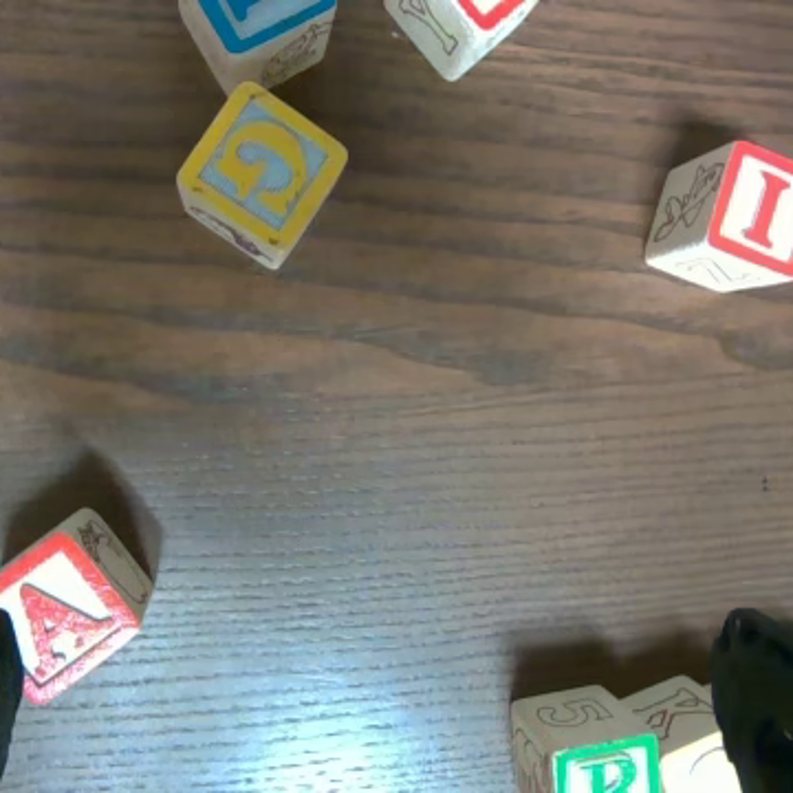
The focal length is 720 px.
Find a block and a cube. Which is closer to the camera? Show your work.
Block: pixel (263, 166), depth: about 16.7 cm
Cube: pixel (743, 197), depth: about 18.8 cm
Depths: 16.7 < 18.8
Closer to the camera: block
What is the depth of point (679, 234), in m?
0.199
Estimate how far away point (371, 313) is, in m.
0.203
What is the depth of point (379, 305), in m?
0.203
